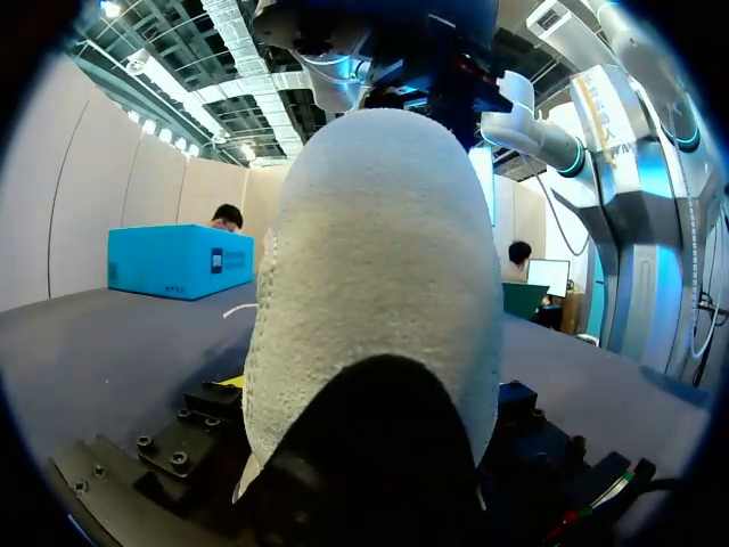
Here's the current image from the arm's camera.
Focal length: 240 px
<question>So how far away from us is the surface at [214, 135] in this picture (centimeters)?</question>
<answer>405.0</answer>
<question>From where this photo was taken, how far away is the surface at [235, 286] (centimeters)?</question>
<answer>57.4</answer>
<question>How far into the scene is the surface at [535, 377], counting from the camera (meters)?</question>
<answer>0.169</answer>
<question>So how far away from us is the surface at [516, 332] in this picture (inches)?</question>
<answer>12.6</answer>
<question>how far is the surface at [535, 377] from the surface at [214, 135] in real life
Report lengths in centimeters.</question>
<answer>628.0</answer>
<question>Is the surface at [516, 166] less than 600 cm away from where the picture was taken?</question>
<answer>Yep</answer>
